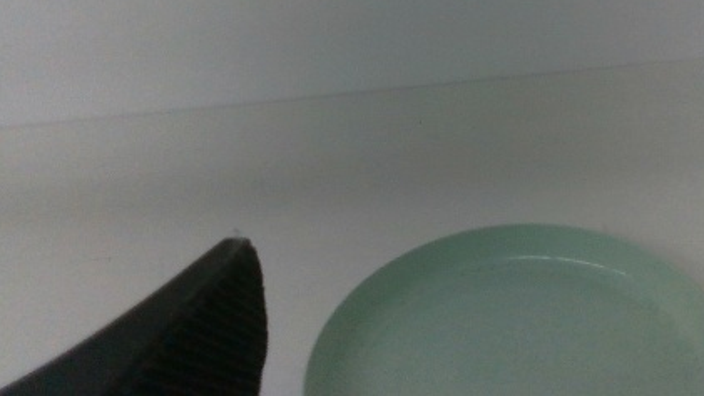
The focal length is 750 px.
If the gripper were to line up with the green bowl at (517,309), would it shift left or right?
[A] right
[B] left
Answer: A
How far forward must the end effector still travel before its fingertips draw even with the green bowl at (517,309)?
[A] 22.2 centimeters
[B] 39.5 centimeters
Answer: A
